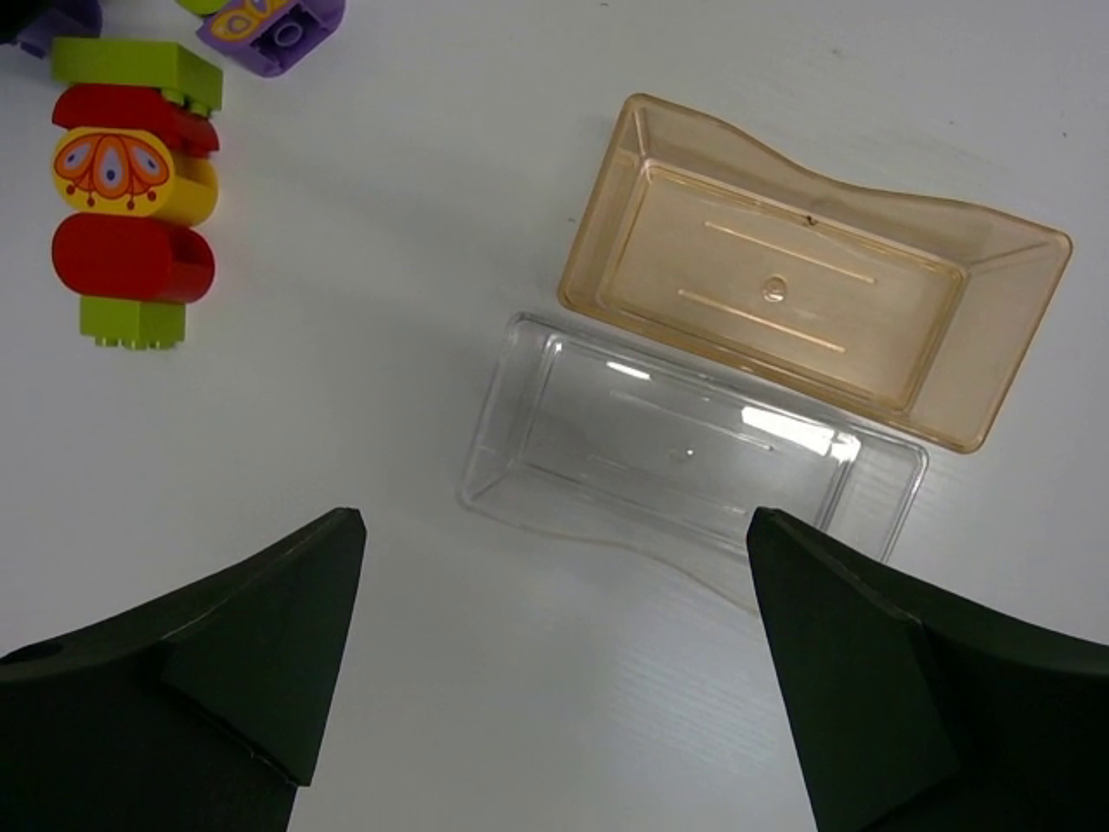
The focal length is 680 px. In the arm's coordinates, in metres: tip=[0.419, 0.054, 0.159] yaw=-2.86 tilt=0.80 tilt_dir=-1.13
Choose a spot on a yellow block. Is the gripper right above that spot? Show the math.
Yellow block: at (110, 172)
Spot straight below the gripper: (616, 444)
Offset right in the image ≈ -0.231 m
Offset up in the image ≈ 0.126 m
Image right, in the arm's axes = (cos(yaw), sin(yaw)) = (cos(-2.86), sin(-2.86)) = (-0.961, -0.278)
Image up, in the arm's axes = (-sin(yaw), cos(yaw)) = (0.278, -0.961)
Move = offset right × image right + offset up × image up = -0.231 × (-0.961, -0.278) + 0.126 × (0.278, -0.961) = (0.257, -0.057) m
New position = tip + move = (0.419, 0.054) + (0.257, -0.057) = (0.676, -0.003) m
Distance to move = √(0.257² + (-0.057)²) = 0.263 m
Lined up (within 0.02 m)? 0.263 ≥ 0.02, so no
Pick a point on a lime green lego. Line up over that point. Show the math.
Lime green lego: at (160, 65)
Spot straight below the gripper: (616, 444)
Offset right in the image ≈ -0.201 m
Offset up in the image ≈ 0.171 m
Image right, in the arm's axes = (cos(yaw), sin(yaw)) = (cos(-2.86), sin(-2.86)) = (-0.961, -0.278)
Image up, in the arm's axes = (-sin(yaw), cos(yaw)) = (0.278, -0.961)
Move = offset right × image right + offset up × image up = -0.201 × (-0.961, -0.278) + 0.171 × (0.278, -0.961) = (0.241, -0.108) m
New position = tip + move = (0.419, 0.054) + (0.241, -0.108) = (0.660, -0.054) m
Distance to move = √(0.241² + (-0.108)²) = 0.264 m
Lined up before moving (within 0.02 m)? 0.264 ≥ 0.02, so no
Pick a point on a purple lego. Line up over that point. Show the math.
Purple lego: at (267, 35)
Spot straight below the gripper: (616, 444)
Offset right in the image ≈ -0.156 m
Offset up in the image ≈ 0.186 m
Image right, in the arm's axes = (cos(yaw), sin(yaw)) = (cos(-2.86), sin(-2.86)) = (-0.961, -0.278)
Image up, in the arm's axes = (-sin(yaw), cos(yaw)) = (0.278, -0.961)
Move = offset right × image right + offset up × image up = -0.156 × (-0.961, -0.278) + 0.186 × (0.278, -0.961) = (0.202, -0.135) m
New position = tip + move = (0.419, 0.054) + (0.202, -0.135) = (0.621, -0.081) m
Distance to move = √(0.202² + (-0.135)²) = 0.243 m
Lined up before moving (within 0.02 m)? 0.243 ≥ 0.02, so no
